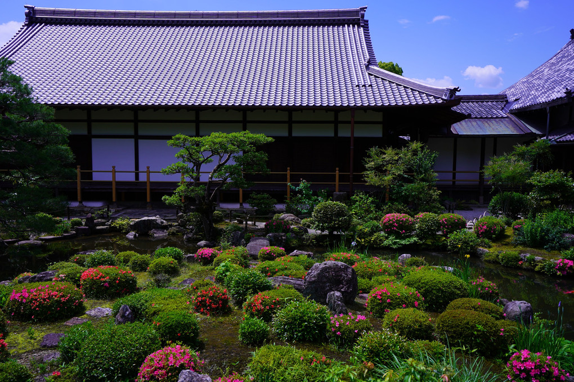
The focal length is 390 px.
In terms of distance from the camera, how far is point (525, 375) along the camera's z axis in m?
4.37

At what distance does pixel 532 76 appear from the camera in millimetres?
22734

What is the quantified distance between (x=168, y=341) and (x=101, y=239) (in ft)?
28.2

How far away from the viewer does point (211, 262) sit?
959cm

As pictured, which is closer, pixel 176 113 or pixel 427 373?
pixel 427 373

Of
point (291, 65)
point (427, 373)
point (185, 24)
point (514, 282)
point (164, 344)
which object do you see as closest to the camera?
point (427, 373)

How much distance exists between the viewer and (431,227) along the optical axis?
1172cm

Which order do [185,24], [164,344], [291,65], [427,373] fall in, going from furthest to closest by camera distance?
[185,24], [291,65], [164,344], [427,373]

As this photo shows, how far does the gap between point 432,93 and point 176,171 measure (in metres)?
9.76

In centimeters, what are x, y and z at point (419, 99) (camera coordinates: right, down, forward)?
(495, -343, 1462)

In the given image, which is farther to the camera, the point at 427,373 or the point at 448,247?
the point at 448,247

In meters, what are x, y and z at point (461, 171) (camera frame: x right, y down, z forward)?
(7.71, -0.85, 17.31)

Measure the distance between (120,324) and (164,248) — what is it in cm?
437

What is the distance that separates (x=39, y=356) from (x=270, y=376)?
3.10 meters

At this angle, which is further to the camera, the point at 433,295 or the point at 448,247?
the point at 448,247

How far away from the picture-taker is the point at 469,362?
197 inches

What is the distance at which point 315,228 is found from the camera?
12125 mm

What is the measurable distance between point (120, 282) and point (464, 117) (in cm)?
1413

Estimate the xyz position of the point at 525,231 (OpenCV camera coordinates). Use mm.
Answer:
(6665, 1133, 10938)

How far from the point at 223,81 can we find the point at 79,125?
649cm

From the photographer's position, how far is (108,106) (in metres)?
15.2

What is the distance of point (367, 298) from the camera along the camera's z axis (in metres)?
6.94

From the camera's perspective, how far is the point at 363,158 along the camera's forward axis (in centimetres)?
1583
